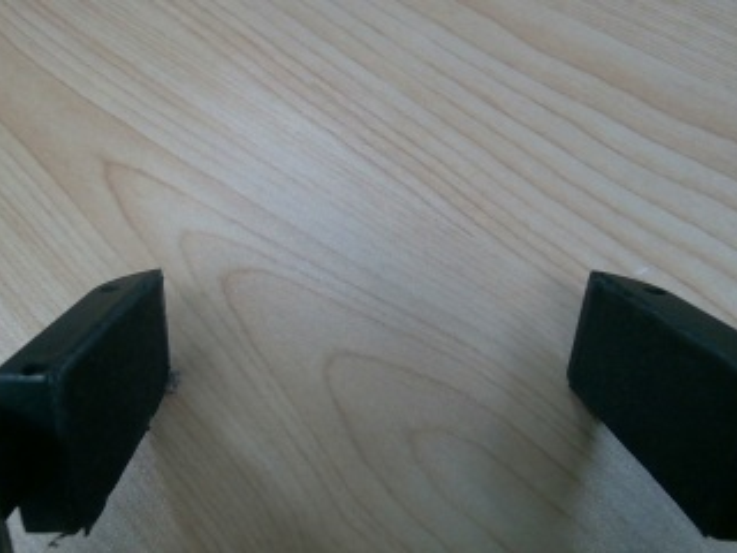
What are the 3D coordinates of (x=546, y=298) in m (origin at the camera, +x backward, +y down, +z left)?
(-0.115, 0.005, -0.039)

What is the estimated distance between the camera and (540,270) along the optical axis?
0.386 feet

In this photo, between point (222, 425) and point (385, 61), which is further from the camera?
point (385, 61)

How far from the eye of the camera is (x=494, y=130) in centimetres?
13.7

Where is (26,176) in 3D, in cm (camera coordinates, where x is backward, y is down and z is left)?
(-11.9, -2.6, 8.7)

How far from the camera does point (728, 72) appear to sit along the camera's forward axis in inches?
6.01

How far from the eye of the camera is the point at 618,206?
12.8 centimetres

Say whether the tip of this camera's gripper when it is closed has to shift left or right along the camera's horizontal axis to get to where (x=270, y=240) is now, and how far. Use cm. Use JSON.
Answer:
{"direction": "left", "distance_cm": 2.1}

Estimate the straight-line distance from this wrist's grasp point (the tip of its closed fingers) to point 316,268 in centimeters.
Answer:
1.3

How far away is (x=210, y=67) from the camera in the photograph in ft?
0.464

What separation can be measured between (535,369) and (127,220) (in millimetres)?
98

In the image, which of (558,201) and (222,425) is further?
(558,201)

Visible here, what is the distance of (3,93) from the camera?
132 millimetres

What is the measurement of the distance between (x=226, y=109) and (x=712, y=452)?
0.126 metres

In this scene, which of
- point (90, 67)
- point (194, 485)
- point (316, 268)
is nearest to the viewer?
point (194, 485)

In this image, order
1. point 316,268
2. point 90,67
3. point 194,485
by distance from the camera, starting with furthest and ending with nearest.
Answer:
point 90,67 → point 316,268 → point 194,485

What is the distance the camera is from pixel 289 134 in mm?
131

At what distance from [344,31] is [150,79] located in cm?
5.9

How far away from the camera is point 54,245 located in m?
0.111

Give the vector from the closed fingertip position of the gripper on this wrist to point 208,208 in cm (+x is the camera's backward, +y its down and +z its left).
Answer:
(-0.6, -2.3, 3.7)

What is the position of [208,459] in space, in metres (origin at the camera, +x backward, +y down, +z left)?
(-0.093, 0.035, 0.031)

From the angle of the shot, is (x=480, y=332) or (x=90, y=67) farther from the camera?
(x=90, y=67)

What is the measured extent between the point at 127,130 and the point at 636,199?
0.132 metres

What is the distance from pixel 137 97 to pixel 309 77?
1.93 inches

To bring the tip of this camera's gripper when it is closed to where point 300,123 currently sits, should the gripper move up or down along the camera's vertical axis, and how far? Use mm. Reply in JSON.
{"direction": "up", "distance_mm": 48}

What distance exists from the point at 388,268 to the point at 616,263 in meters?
0.052

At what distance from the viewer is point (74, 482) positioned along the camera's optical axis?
59mm
